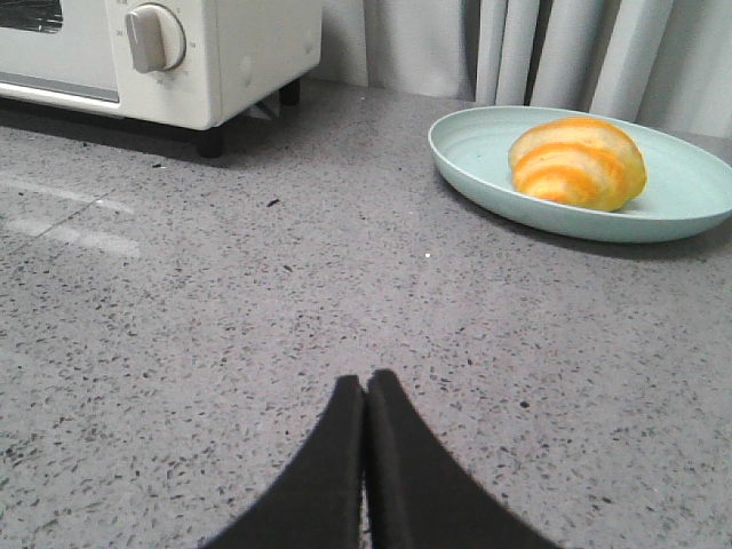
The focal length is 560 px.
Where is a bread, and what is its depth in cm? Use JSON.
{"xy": [578, 160], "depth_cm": 32.7}
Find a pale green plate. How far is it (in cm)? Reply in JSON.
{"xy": [480, 160], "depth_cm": 41.9}
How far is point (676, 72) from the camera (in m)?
0.554
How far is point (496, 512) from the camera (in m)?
0.067
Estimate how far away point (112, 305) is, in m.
0.239
